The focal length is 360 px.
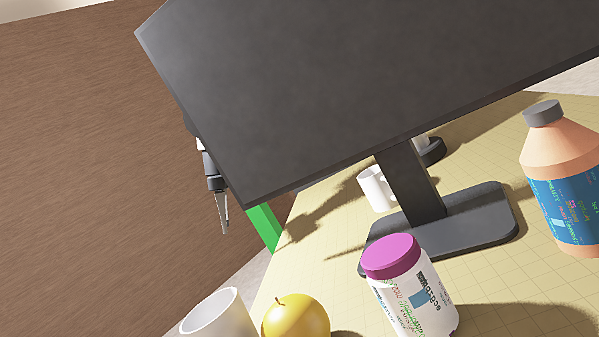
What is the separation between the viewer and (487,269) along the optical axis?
0.396 metres

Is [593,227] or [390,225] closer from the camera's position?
[593,227]

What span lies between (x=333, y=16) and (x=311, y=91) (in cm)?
10.3

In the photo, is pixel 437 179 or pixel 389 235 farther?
pixel 437 179

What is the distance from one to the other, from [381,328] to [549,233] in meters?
0.215

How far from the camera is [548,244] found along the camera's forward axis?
1.254ft

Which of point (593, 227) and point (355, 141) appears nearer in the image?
point (593, 227)

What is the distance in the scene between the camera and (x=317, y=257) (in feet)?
2.165

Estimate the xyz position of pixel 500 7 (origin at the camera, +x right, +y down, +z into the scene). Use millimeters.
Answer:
(228, -183, 405)

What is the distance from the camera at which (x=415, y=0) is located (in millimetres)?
431

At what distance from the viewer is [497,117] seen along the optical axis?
0.851 m

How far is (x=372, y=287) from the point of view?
0.342m

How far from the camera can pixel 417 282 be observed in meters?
0.321

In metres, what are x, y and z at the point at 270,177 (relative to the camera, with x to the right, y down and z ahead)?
(-0.048, 0.015, 0.594)

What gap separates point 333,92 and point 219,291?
0.311 meters

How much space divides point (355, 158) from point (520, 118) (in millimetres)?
466

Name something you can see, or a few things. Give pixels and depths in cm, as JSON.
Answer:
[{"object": "mug", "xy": [377, 189], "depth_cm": 67.8}, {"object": "bottle", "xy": [563, 176], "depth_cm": 31.8}, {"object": "monitor", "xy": [360, 93], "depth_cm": 49.4}, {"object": "jar", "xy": [409, 287], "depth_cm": 32.0}]

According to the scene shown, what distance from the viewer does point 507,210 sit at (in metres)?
0.460
